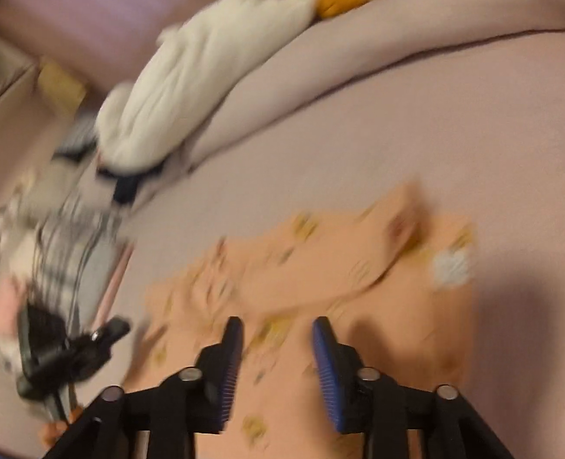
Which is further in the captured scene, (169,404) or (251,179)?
(251,179)

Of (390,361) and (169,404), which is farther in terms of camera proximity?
(390,361)

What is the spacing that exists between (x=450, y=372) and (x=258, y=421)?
0.138 metres

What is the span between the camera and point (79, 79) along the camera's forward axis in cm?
94.7

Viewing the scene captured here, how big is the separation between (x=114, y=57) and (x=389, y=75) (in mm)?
1362

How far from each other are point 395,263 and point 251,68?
40.7 centimetres

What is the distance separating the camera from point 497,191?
0.440 ft

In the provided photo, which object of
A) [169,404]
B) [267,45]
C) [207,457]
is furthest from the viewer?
[267,45]

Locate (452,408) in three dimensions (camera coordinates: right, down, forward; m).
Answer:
(0.049, 0.049, 0.052)

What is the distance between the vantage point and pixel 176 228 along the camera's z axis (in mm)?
438

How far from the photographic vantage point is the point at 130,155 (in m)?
0.480

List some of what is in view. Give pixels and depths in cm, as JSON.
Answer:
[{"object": "white care label", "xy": [451, 265], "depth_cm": 13.0}, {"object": "rolled grey duvet", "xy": [364, 67], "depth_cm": 28.9}]

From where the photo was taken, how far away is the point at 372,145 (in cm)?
23.3

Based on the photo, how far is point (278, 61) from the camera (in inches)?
13.74

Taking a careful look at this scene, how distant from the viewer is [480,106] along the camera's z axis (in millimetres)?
168

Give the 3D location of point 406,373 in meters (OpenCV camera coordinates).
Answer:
(0.066, 0.074, 0.115)

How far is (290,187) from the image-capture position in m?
0.283

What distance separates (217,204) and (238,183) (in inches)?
1.80
